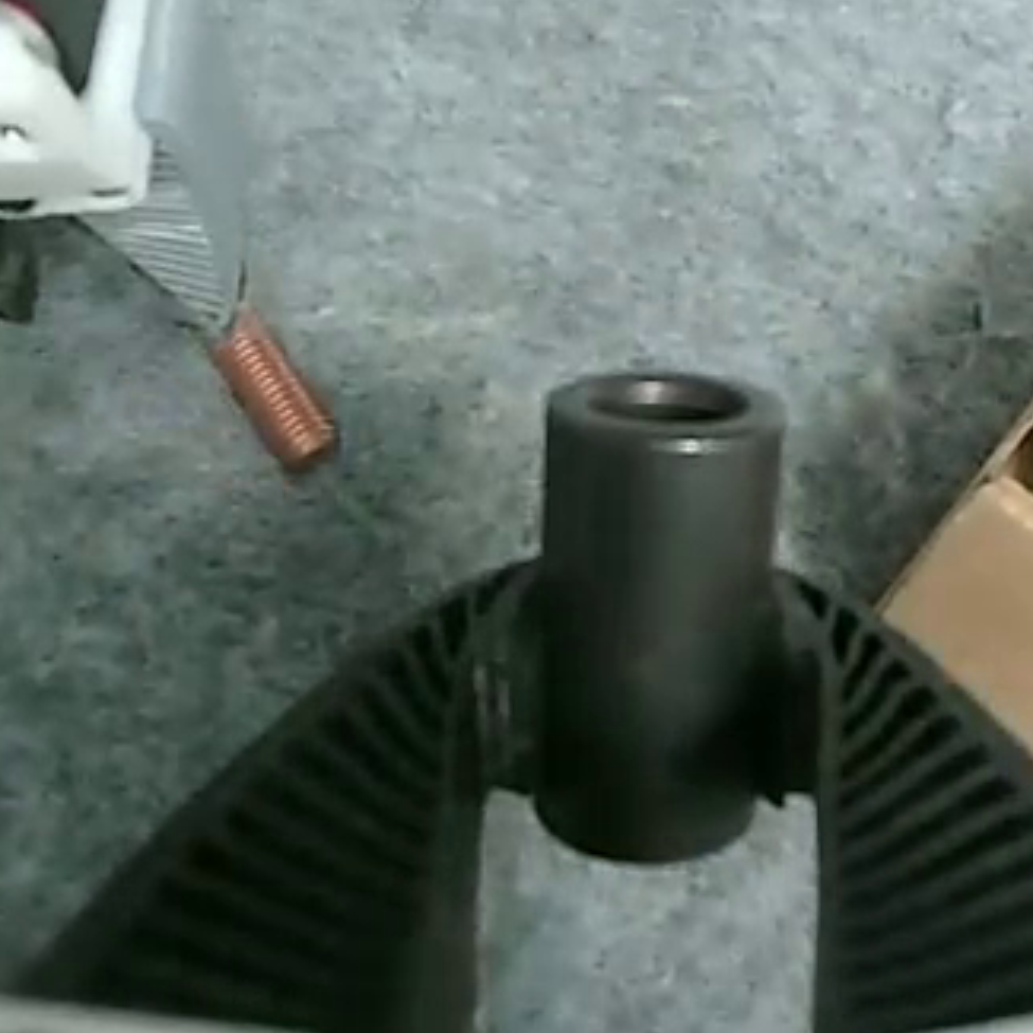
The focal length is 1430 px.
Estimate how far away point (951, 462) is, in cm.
24.3
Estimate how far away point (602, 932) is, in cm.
17.8
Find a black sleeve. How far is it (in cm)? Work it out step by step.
Pixel: (659, 487)
Opposite edges: (657, 373), (657, 862)
Size in pixels = 862 - 373 = 489 px
Actual size ~ 4.0 cm
Depth = focal length * actual size / size in pixels = 1430 * 4.0 / 489 = 11.7 cm
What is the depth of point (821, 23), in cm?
31.1
